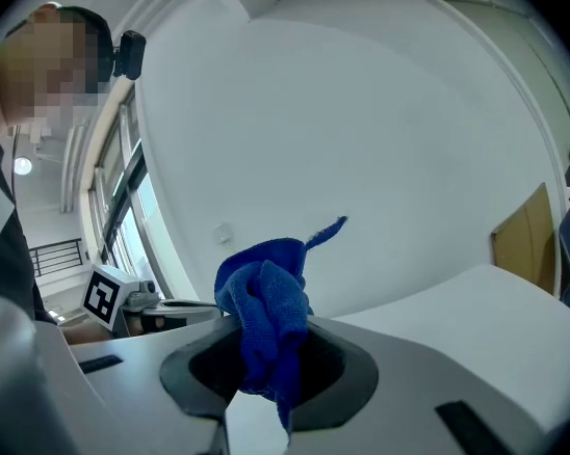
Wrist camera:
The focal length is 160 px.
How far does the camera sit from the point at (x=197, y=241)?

30.0 in.

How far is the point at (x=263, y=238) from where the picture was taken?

25.9 in.

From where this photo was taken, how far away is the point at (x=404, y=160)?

18.6 in.

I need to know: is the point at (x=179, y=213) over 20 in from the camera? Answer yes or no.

Yes.

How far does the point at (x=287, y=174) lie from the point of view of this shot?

23.7 in.

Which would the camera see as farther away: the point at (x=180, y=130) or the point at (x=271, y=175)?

The point at (x=180, y=130).

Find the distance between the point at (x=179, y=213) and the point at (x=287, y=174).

25.4 in.

